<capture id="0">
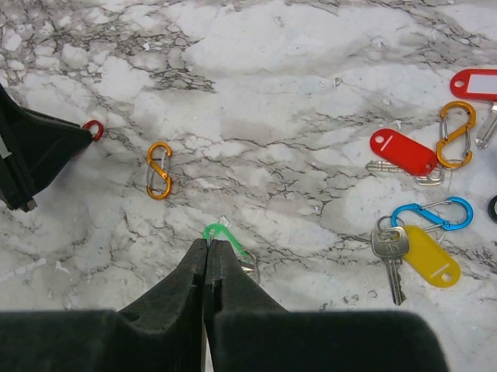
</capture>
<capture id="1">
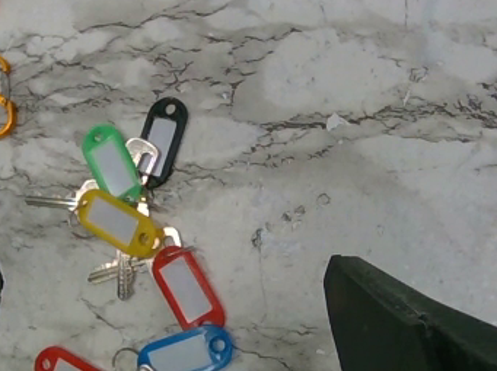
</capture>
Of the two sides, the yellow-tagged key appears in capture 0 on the right.
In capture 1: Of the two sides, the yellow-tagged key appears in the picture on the left.
